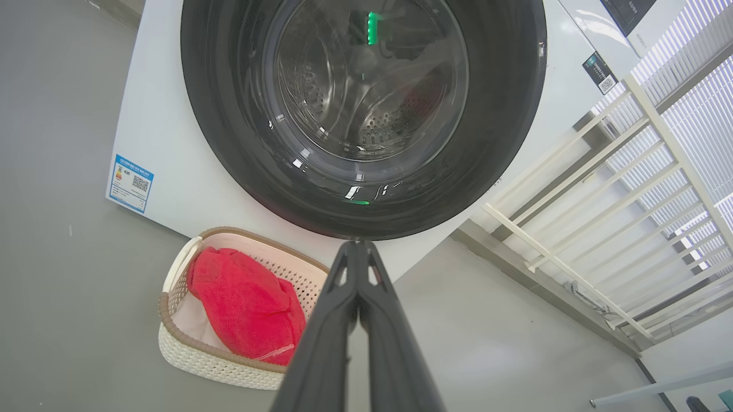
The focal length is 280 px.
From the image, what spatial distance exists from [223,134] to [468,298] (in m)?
1.14

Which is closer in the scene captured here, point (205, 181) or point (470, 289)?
point (205, 181)

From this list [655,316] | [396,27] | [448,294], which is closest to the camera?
[396,27]

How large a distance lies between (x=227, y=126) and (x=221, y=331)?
0.32 metres

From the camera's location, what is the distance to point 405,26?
384mm

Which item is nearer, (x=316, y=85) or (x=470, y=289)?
(x=316, y=85)

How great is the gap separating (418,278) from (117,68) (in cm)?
113.2

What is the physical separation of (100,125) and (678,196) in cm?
248.6

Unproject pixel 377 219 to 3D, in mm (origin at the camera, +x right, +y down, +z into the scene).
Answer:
(17, -1, 500)

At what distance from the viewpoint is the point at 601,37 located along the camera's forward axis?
0.37m

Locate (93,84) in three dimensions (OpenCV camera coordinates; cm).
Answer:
(-66.1, -32.6, 62.7)

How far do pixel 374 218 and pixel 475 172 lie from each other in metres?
0.18

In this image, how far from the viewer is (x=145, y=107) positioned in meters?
0.42

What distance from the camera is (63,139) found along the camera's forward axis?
50.8cm

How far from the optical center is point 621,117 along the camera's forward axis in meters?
1.30

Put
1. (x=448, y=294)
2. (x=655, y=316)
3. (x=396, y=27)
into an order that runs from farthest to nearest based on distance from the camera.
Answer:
(x=655, y=316), (x=448, y=294), (x=396, y=27)

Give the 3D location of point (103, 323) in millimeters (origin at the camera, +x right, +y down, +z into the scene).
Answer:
(-392, 153, 393)

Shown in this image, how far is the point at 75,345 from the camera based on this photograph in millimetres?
357

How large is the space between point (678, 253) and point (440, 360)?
6.426 ft

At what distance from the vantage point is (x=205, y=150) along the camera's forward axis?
0.46 meters

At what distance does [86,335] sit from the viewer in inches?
14.59

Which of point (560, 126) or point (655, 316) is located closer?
point (560, 126)

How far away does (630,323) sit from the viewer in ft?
6.45
